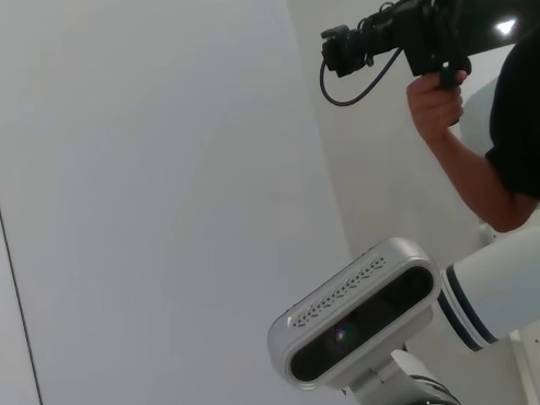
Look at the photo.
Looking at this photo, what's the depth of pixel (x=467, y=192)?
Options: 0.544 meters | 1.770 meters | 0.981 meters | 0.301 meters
0.981 meters
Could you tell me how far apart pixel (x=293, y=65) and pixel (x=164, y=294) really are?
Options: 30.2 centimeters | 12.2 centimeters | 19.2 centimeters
30.2 centimeters
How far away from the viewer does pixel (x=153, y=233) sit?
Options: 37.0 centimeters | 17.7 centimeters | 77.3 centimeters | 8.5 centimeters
77.3 centimeters
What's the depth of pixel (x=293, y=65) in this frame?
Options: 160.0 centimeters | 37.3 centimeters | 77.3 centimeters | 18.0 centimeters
77.3 centimeters
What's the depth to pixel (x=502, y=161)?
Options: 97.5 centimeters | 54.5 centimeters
97.5 centimeters
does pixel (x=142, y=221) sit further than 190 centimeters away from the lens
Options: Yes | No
No
